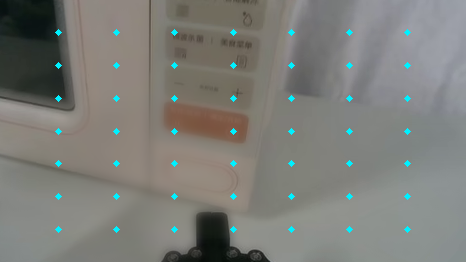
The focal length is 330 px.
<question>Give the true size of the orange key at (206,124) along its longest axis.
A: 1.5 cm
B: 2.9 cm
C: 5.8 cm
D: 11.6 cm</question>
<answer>C</answer>
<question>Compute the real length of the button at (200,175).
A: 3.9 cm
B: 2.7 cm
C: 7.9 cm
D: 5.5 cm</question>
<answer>D</answer>
